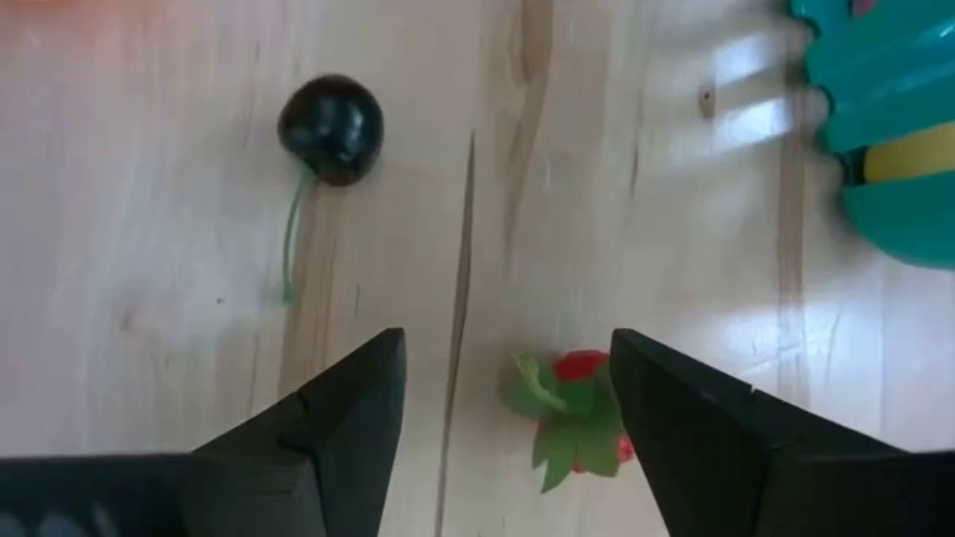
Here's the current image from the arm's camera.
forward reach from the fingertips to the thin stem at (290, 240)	2.3 cm
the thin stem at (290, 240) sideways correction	5.8 cm to the left
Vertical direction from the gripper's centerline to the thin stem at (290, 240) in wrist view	Up
